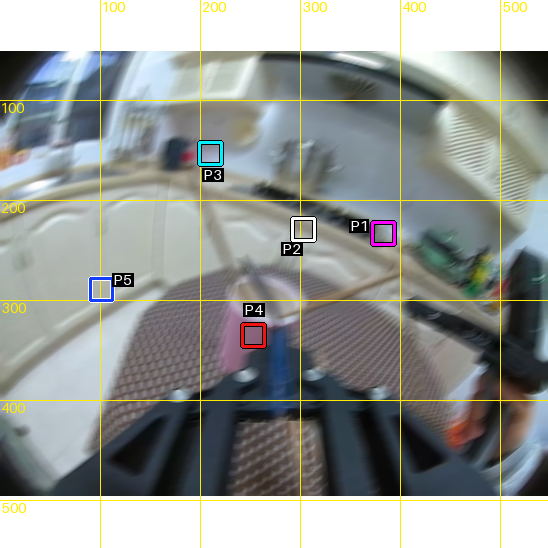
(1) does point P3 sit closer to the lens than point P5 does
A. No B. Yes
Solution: A.
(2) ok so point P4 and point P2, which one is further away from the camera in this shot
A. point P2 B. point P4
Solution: A.
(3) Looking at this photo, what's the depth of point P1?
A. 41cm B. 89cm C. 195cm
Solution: B.
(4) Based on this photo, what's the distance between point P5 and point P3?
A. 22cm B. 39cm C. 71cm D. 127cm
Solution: D.
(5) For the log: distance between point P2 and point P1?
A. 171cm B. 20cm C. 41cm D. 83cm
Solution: C.
